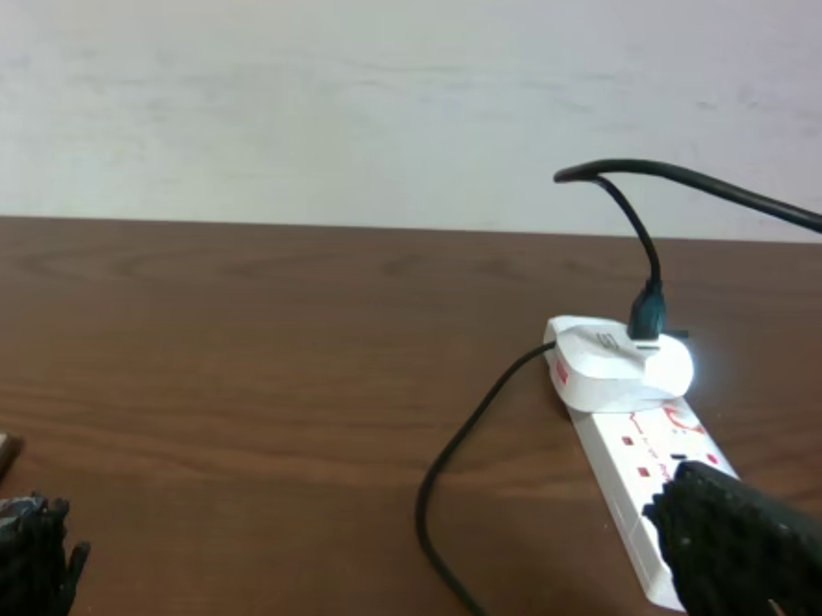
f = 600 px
How far does the hand need to go straight ahead to be even with the charger at pixel <616, 362>? I need it in cm. Use a full sentence.
Answer: The remaining forward travel before the fingers are even with the charger at pixel <616, 362> is 22.4 centimeters.
how far left-right is the charger at pixel <616, 362> relative to the hand
I need it in cm. Use a full sentence.
Answer: The side offset from the fingertips to the charger at pixel <616, 362> works out to 15.3 centimeters to the right.
